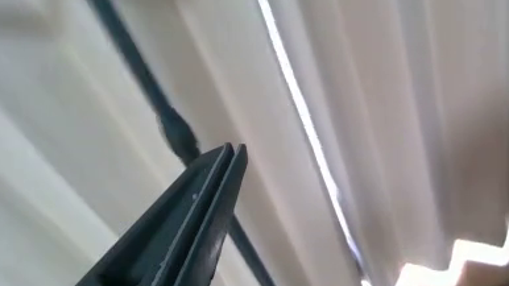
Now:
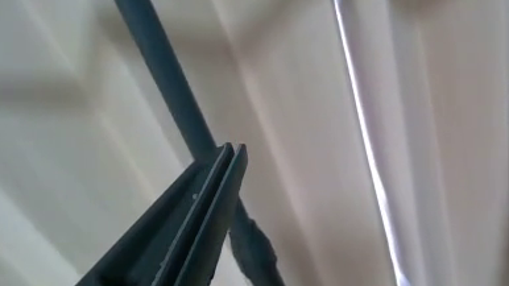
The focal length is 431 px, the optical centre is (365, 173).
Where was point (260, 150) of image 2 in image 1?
[200, 75]
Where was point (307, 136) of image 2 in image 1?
[236, 62]
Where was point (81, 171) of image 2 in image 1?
[53, 90]
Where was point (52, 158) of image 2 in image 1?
[28, 78]
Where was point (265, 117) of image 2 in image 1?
[201, 47]
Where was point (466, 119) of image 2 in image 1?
[372, 48]
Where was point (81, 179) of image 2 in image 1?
[53, 96]
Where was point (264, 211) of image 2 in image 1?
[209, 127]
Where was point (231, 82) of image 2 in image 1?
[169, 16]
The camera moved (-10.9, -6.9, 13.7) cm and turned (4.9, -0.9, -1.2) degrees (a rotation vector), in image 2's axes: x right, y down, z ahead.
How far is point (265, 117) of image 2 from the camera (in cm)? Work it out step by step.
Same point in image 1: (201, 47)
Lens distortion: small
Corrected for the turn = (201, 47) rotated by (-4.9, 0.9, 1.2) degrees = (214, 84)
Disparity in x = 214 - 265 = -51 px
Pixels from centre = 214 - 365 = -151 px
Depth = (focal length * move right - pixels from centre * move ahead) / disparity = (431 * (-10.9) - (-151) * 13.7) / (-51) = (-4697.9 - (-2068.7)) / (-51) = -2629.2 / (-51) = 51.6 cm
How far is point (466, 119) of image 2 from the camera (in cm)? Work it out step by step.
Same point in image 1: (372, 48)
Lens distortion: small
Corrected for the turn = (372, 48) rotated by (-4.9, 0.9, 1.2) degrees = (381, 87)
Disparity in x = 381 - 466 = -85 px
Pixels from centre = 381 - 365 = 16 px
Depth = (focal length * move right - pixels from centre * move ahead) / disparity = (431 * (-10.9) - 16 * 13.7) / (-85) = (-4697.9 - 219.2) / (-85) = -4917.1 / (-85) = 57.8 cm
